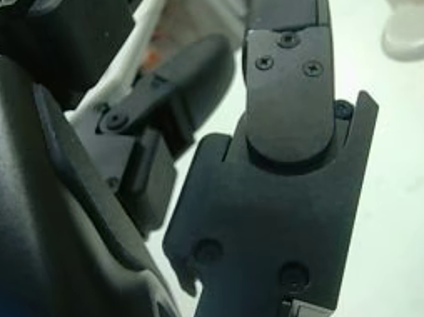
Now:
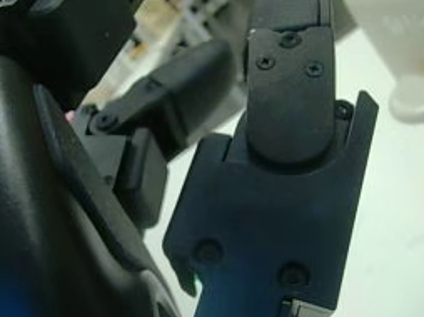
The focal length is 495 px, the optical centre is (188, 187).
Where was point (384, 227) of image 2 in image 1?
[384, 171]
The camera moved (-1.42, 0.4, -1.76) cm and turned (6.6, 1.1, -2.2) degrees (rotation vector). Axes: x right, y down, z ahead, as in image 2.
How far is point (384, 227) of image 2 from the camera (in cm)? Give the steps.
Match in image 1: (384, 171)
Lens distortion: small
Corrected for the turn = (384, 171) rotated by (-6.6, -1.1, 2.2) degrees = (373, 235)
Disparity in x = 373 - 384 = -11 px
Pixels from centre = 373 - 188 = 185 px
Depth = (focal length × move right - pixels from centre × move ahead) / disparity = (495 × (-1.42) - 185 × (-1.76)) / (-11) = (-702.9 - (-325.6)) / (-11) = -377.3 / (-11) = 34.3 cm
